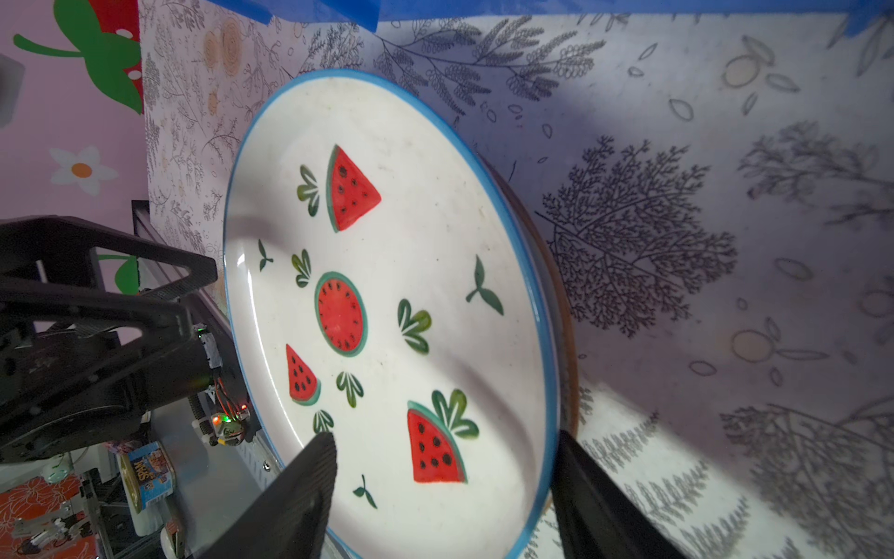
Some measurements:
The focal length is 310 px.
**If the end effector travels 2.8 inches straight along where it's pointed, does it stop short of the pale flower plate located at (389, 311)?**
No

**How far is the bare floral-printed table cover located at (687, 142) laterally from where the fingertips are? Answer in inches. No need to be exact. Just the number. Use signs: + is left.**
-3

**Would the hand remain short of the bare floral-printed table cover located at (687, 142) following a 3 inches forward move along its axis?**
No

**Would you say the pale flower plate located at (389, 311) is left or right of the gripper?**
left

